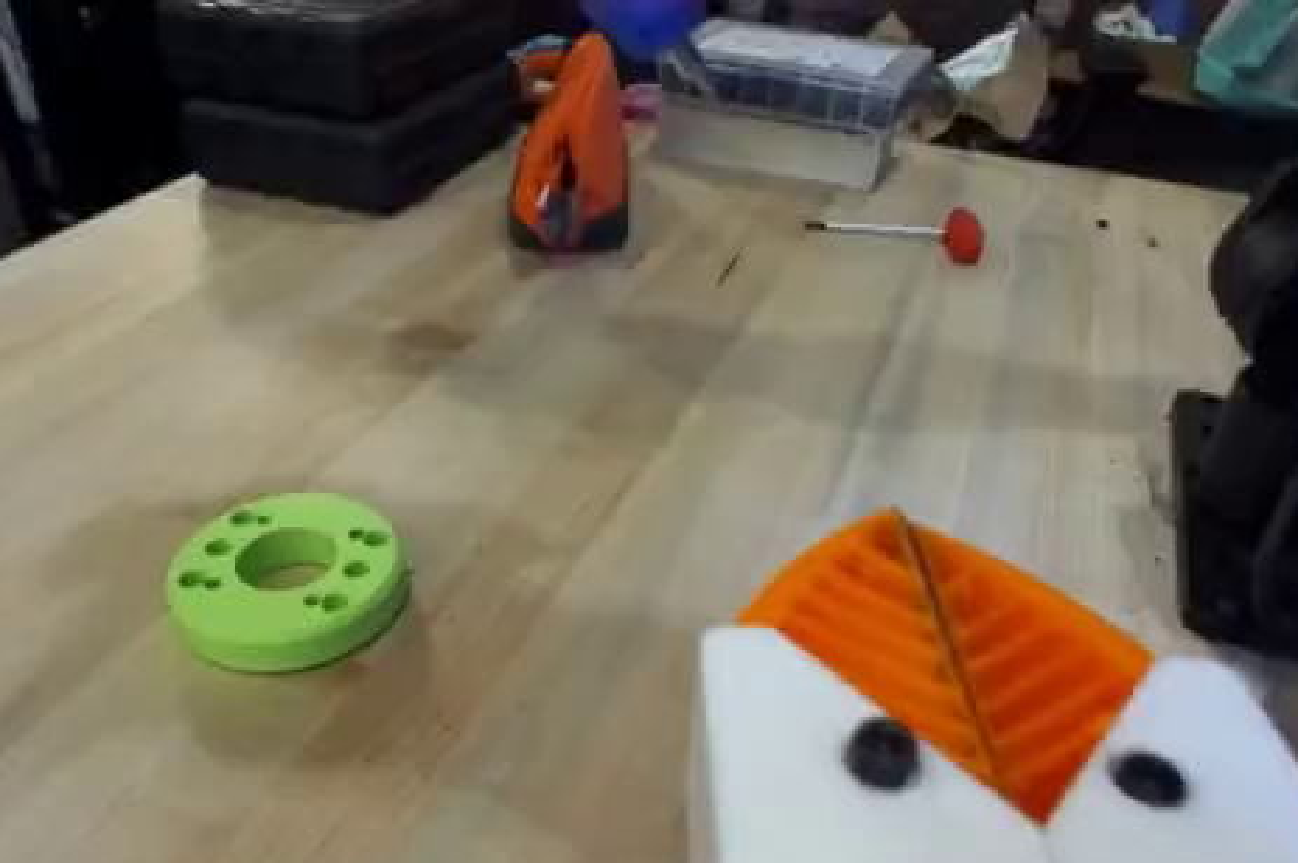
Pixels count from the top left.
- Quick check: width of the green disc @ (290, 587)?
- 8.7 centimeters
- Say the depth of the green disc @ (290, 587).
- 41.3 centimeters
